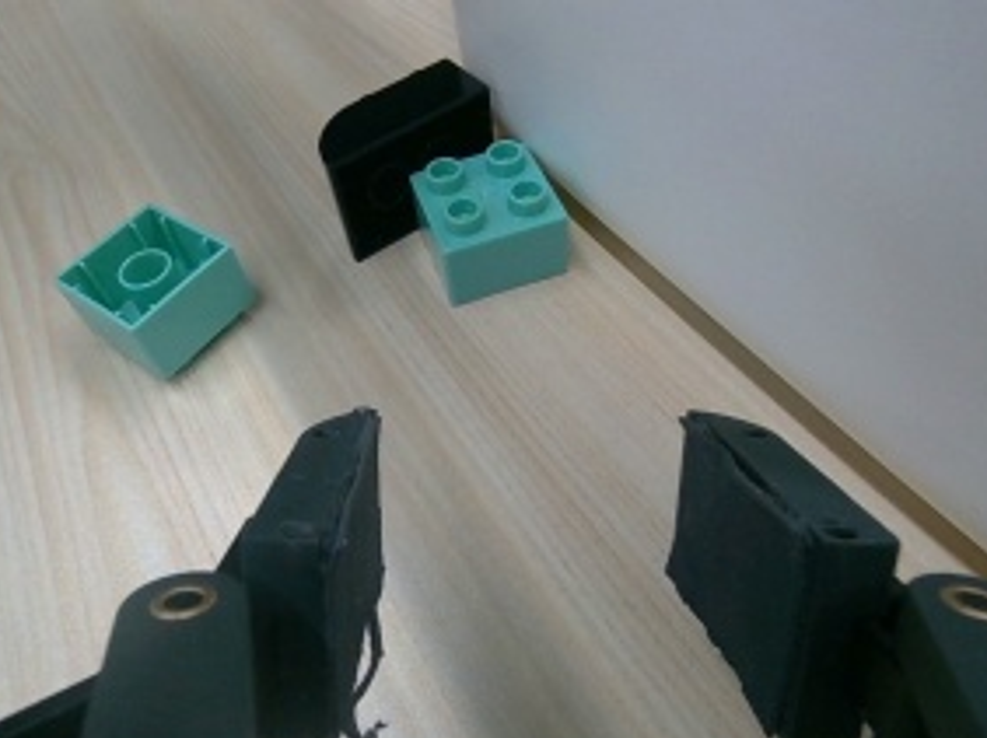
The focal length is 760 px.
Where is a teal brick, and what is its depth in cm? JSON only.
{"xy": [159, 288], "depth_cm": 17.9}
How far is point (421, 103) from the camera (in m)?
0.20
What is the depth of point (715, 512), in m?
0.09
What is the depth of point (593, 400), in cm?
17.2
